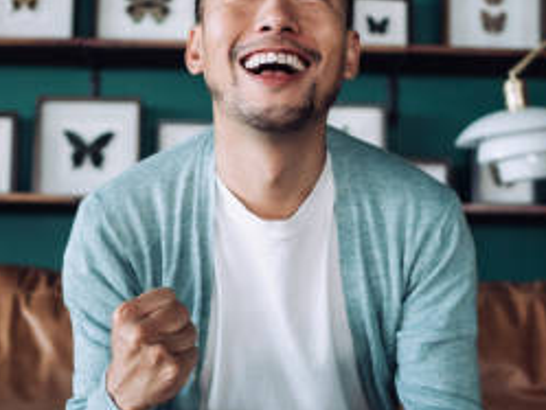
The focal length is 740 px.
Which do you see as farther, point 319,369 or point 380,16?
point 380,16

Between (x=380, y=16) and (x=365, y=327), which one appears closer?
(x=365, y=327)

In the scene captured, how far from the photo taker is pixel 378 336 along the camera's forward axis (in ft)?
3.49

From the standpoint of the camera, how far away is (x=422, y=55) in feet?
8.40

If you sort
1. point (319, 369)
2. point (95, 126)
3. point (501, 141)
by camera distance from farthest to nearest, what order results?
point (95, 126) > point (501, 141) > point (319, 369)

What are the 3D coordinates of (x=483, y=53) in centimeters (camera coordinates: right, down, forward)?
(69, -50, 253)

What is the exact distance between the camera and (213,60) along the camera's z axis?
41.8 inches

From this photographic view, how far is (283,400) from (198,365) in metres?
0.13

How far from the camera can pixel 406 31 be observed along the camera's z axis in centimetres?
268

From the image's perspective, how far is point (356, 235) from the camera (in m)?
1.08

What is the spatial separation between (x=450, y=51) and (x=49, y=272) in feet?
5.03

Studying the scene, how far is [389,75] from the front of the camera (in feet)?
8.94

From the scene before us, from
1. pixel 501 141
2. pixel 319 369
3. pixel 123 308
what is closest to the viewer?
pixel 123 308

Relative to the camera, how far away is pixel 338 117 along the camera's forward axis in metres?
2.59

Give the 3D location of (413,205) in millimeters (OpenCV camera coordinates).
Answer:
(203, 1, 1099)

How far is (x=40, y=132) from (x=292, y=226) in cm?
170

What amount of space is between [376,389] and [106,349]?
1.28ft

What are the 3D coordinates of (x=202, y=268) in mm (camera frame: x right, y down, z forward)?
(-101, 91, 1056)

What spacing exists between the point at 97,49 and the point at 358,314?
68.2 inches

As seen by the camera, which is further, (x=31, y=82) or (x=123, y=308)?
(x=31, y=82)

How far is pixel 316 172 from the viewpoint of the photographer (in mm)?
1143

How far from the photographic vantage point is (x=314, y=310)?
1.07 metres

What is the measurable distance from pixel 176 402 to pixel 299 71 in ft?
1.61
